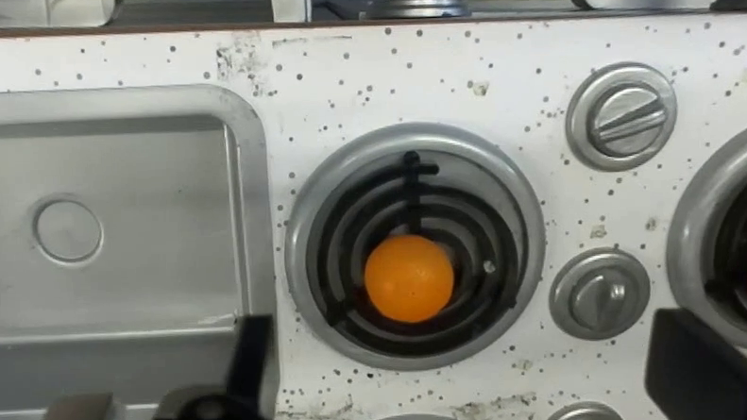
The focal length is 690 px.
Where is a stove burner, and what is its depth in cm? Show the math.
Pixel: (399, 204)
Edges: (324, 317), (495, 210)
Size in the image = √((495 - 324)² + (317 - 210)²) = 202 px
Actual size ≈ 9.9 cm
Distance = focal length × actual size / size in the image = 690 × 9.9 / 202 = 33.8 cm
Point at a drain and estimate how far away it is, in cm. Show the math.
Pixel: (68, 232)
Edges: (33, 231), (102, 231)
Size in the image = 102 - 33 = 69 px
Actual size ≈ 4.2 cm
Distance = focal length × actual size / size in the image = 690 × 4.2 / 69 = 42.0 cm
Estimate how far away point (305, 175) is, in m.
0.344
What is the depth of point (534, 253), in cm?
34.4
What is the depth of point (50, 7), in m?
0.424
